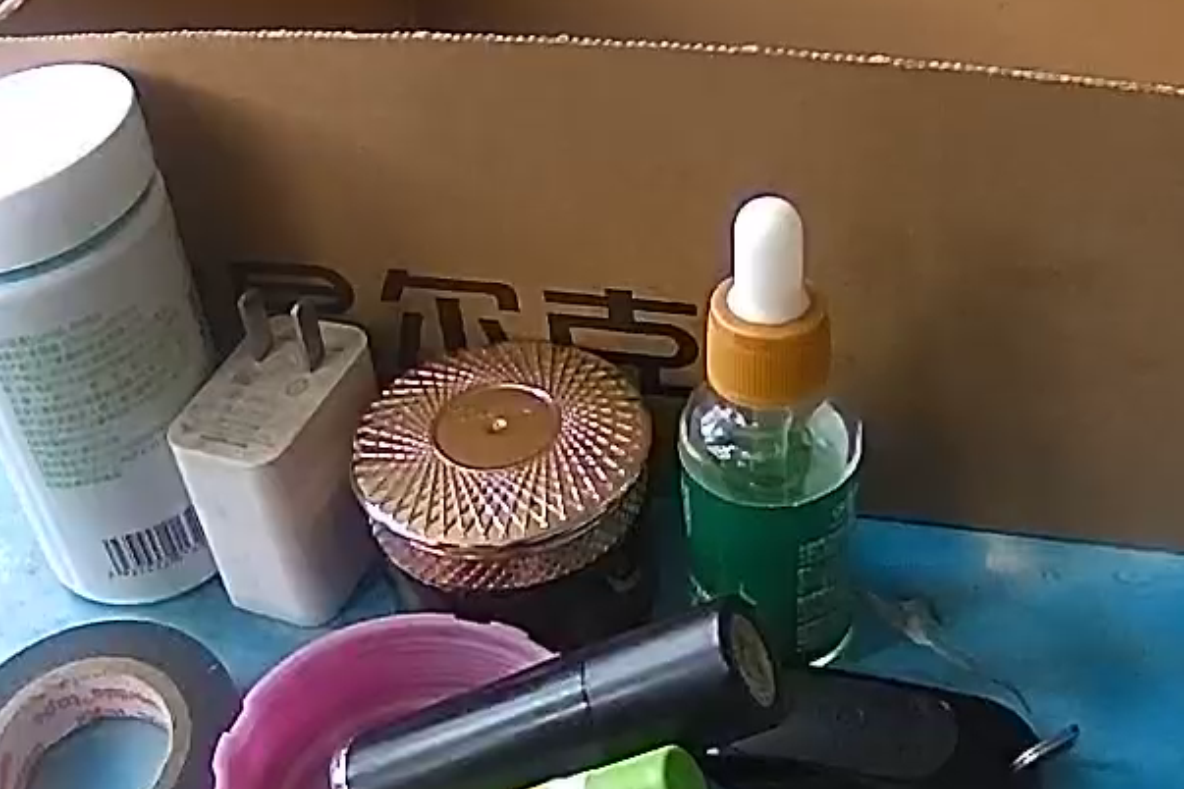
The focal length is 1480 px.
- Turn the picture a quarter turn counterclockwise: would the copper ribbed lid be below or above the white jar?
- Above.
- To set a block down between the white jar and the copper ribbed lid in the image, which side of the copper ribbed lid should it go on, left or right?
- Left.
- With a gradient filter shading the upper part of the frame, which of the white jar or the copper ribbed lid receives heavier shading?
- The white jar.
